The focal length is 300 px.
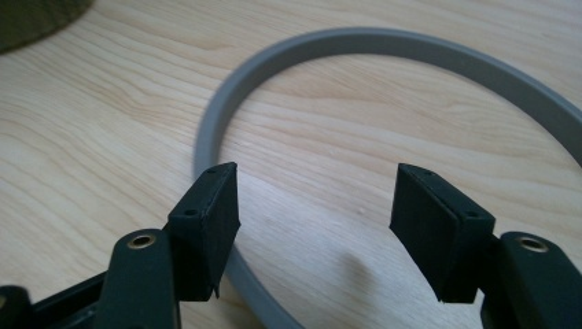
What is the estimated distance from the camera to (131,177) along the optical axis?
0.443ft

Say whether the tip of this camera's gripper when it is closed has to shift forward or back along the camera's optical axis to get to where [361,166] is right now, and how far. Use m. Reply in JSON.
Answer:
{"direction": "forward", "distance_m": 0.037}

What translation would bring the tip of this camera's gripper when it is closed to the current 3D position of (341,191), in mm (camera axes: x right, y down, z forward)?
(15, 6, 27)

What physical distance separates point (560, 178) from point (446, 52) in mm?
101

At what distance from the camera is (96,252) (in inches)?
4.47

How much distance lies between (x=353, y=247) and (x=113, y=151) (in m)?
0.12

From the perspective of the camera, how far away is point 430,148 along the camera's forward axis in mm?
160

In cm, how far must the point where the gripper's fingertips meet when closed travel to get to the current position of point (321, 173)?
3.3

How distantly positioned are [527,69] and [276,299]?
0.24 meters

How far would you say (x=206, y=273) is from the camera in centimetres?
6.8

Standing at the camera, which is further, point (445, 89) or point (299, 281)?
point (445, 89)

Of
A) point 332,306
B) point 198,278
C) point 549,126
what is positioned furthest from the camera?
point 549,126

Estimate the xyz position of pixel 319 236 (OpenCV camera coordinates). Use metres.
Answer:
(0.012, 0.030, 0.125)

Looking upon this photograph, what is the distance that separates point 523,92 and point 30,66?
29.8 cm

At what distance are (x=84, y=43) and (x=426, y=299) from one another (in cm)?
24.1

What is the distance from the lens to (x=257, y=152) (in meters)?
0.15

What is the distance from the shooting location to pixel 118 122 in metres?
0.15

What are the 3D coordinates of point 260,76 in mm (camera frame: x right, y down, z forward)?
(-18, -53, 177)

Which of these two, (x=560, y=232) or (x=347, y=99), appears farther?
(x=347, y=99)

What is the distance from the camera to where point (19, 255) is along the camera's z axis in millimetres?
111

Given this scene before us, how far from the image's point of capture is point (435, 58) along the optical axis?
20.4cm

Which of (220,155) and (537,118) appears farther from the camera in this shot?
(537,118)

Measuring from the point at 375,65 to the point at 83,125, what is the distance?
7.02 inches

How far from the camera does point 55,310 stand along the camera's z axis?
5.8cm

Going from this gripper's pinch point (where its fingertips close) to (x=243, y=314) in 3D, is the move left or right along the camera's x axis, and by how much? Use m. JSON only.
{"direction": "left", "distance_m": 0.025}

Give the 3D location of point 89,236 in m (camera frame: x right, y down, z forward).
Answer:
(-0.079, 0.029, 0.117)

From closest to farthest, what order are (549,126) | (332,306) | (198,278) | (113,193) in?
(198,278) → (332,306) → (113,193) → (549,126)
